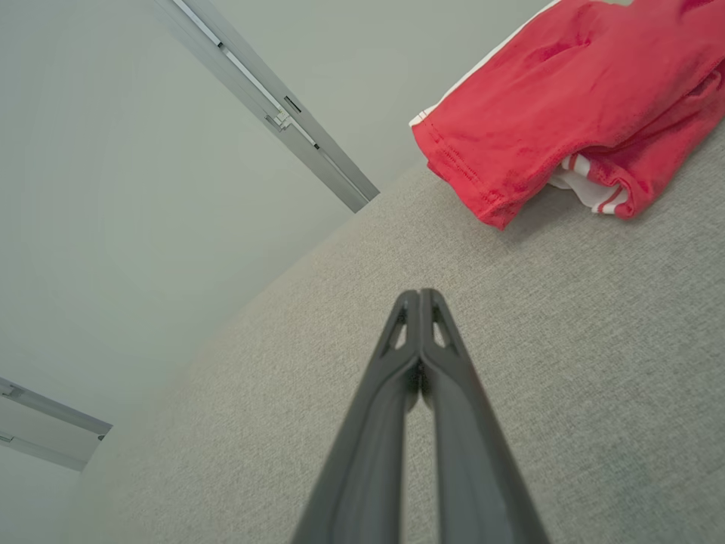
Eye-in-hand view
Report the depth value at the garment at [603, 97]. About 18.1 cm.
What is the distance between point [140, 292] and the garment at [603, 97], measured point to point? The distance is about 86.0 cm.
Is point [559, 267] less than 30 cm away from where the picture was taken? Yes
